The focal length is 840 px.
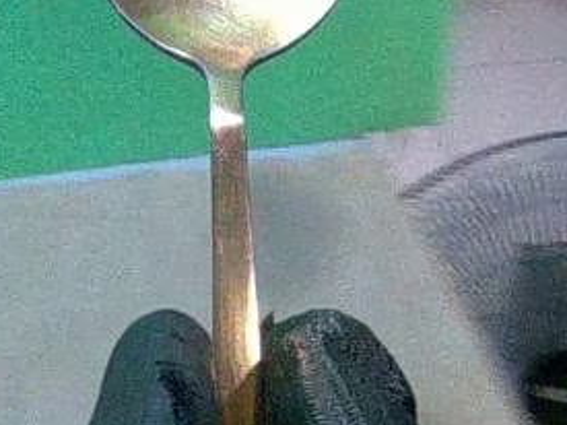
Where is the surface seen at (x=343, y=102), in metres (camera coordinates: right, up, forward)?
(0.026, 0.049, 0.387)

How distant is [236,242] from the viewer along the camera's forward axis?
107 mm

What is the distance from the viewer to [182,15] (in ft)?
0.388

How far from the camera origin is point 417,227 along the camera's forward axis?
0.345 meters

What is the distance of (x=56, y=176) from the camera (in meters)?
0.388

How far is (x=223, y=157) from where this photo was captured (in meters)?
0.118

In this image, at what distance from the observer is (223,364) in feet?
0.302

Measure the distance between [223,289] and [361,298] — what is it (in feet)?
0.699

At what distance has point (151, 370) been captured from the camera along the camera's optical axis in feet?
0.262

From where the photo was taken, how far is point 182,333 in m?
0.092

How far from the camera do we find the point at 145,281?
320mm

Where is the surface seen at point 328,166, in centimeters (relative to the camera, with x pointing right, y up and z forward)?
(1.9, 2.0, 38.2)

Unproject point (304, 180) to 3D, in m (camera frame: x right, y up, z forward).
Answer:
(0.008, 0.014, 0.374)
